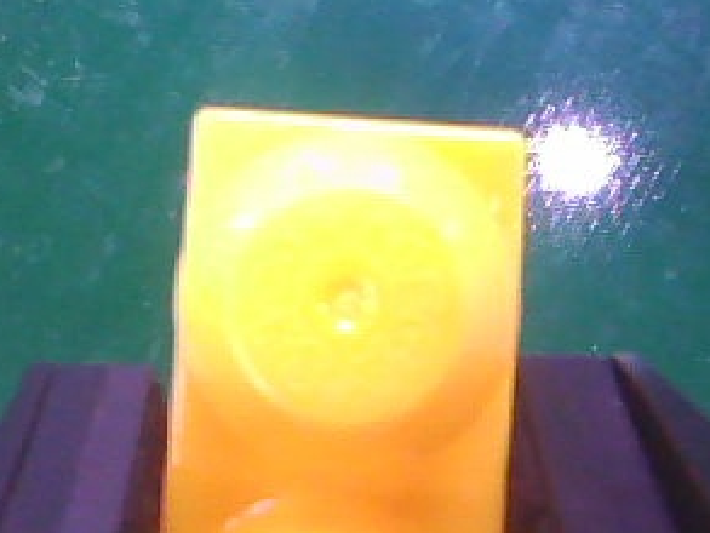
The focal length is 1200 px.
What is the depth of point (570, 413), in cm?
10.1
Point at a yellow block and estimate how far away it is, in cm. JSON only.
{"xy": [350, 243], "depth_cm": 9.7}
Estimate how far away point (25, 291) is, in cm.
28.0
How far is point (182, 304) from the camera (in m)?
0.102
